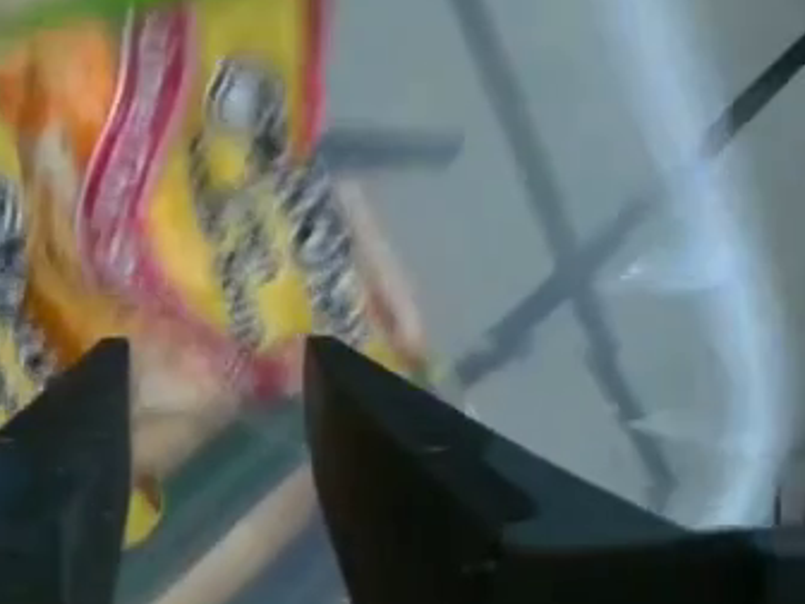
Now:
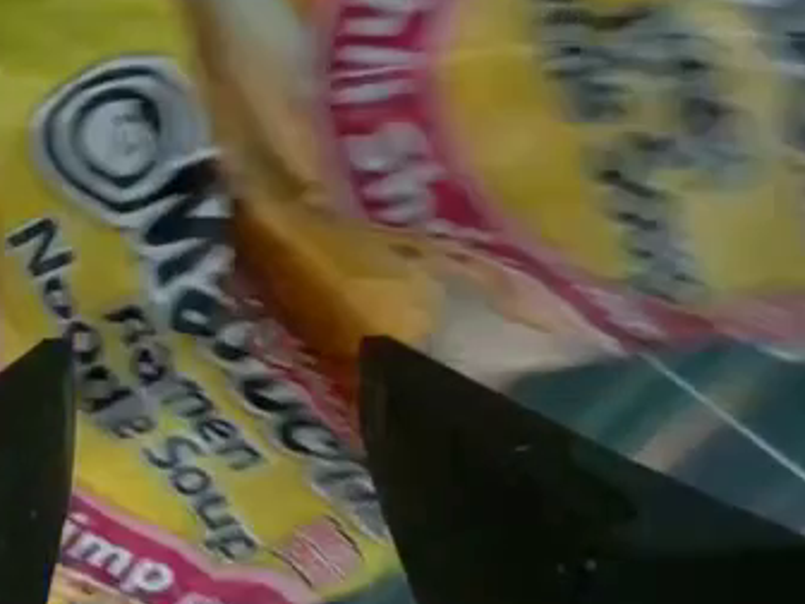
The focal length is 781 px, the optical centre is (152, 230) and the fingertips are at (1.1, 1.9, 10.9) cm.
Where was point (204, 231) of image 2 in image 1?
[18, 279]
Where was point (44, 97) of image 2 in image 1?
out of view
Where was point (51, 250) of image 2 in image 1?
out of view
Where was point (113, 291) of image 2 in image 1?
out of view
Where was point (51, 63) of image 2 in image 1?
out of view
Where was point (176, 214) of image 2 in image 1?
[4, 266]
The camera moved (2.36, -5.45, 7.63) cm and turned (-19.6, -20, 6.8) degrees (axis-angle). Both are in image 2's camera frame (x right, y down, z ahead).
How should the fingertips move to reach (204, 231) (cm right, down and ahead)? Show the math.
Match in image 1: (18, 279)
Lens distortion: small
Corrected for the turn = (18, 279) rotated by (19.6, 20, -6.8) degrees = (286, 3)
Parallax in y = 3 - 231 = -228 px
Pixels from centre = 3 - 230 = -227 px
Depth = (focal length · move down - pixels from centre · move ahead) / parallax = (781 · (-5.45) - (-227) · 7.63) / (-228) = (-4256.45 - (-1732.01)) / (-228) = -2524.44 / (-228) = 11.1 cm
Right of the camera = (x - centre x) · depth / focal length = (204 - 152) · 11.1 / 781 = 0.7 cm
Down from the camera = (y - centre y) · depth / focal length = (231 - 230) · 11.1 / 781 = 0.0 cm
From the fingertips = (right, down, depth) - fingertips = (0.7, 0.0, 11.1) - (1.1, 1.9, 10.9) = (-0.4, -1.9, 0.2) cm
Would the fingertips close on that exact spot? maybe
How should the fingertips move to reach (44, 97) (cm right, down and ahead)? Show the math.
Match in image 1: out of view, so can't triangulate
Estimated depth ≈ 10.9 cm
Right of the camera = (x - centre x) · depth / focal length = (44 - 152) · 10.9 / 781 = -1.5 cm
Down from the camera = (y - centre y) · depth / focal length = (97 - 230) · 10.9 / 781 = -1.9 cm
From the fingertips = (right, down, depth) - fingertips = (-1.5, -1.9, 10.9) - (1.1, 1.9, 10.9) = (-2.6, -3.8, 0.0) cm
Would the fingertips close on that exact spot? no
